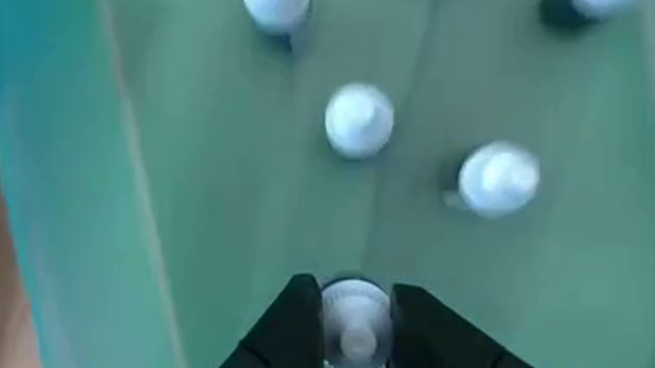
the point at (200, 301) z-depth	18.3 centimeters.
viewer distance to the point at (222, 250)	18.3 centimeters.
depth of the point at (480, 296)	18.3 centimeters.
